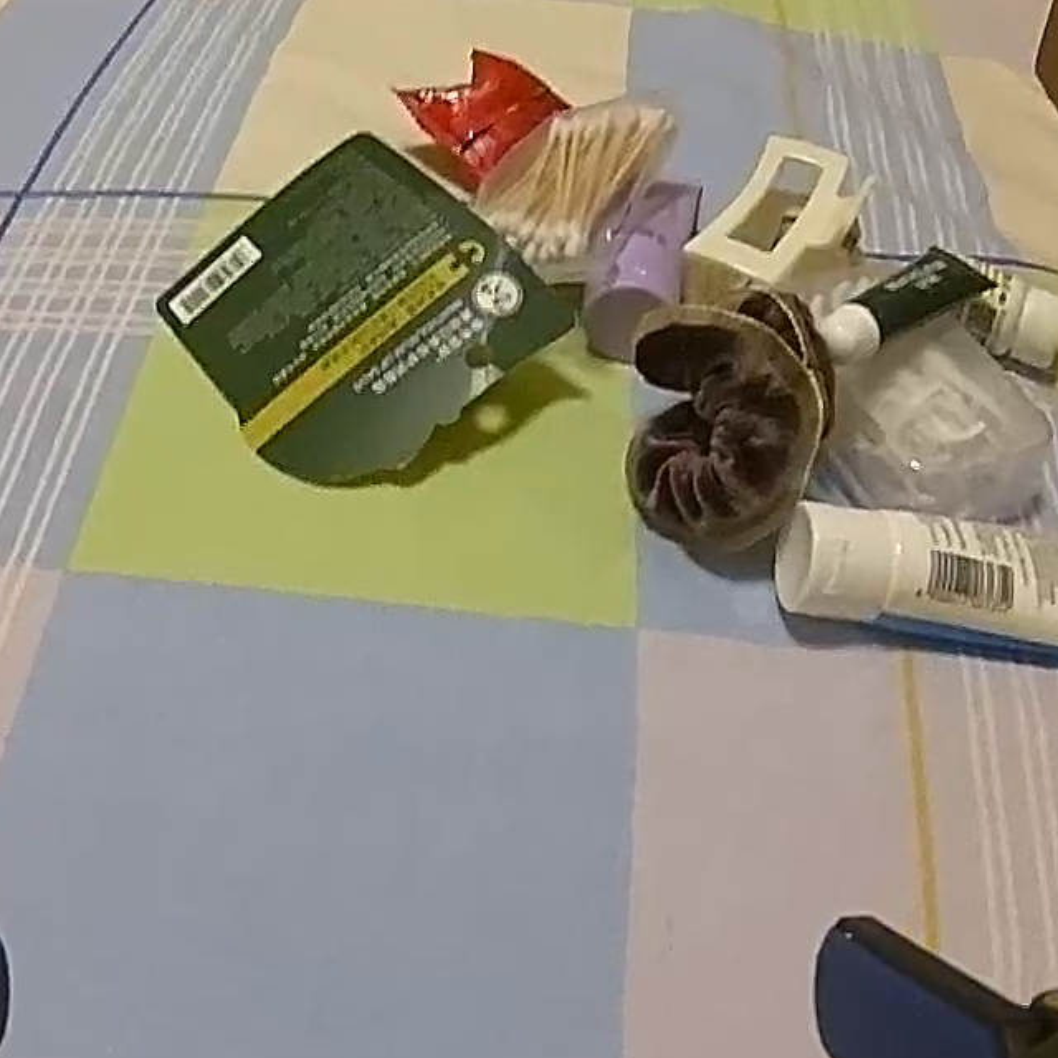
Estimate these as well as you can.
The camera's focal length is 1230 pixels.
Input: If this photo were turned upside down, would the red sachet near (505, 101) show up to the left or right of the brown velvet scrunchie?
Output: right
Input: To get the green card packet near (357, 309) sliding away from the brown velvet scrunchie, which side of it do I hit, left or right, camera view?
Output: right
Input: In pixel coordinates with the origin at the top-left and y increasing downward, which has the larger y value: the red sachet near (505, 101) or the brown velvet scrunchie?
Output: the brown velvet scrunchie
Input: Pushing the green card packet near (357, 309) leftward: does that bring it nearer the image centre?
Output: no
